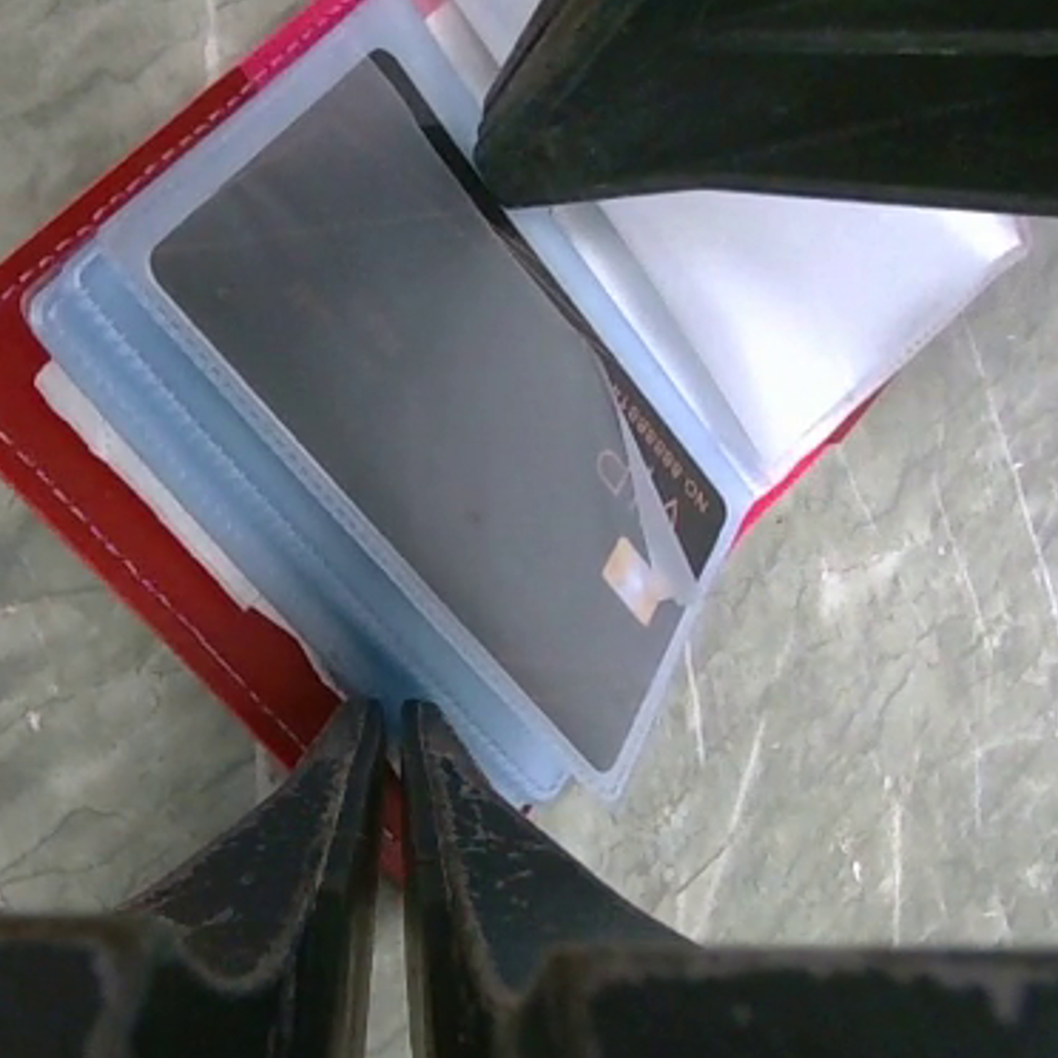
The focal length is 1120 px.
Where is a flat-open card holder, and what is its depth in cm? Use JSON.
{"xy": [391, 436], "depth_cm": 14.0}
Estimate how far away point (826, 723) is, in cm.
20.0
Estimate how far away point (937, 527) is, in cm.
21.2
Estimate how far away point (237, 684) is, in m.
0.14
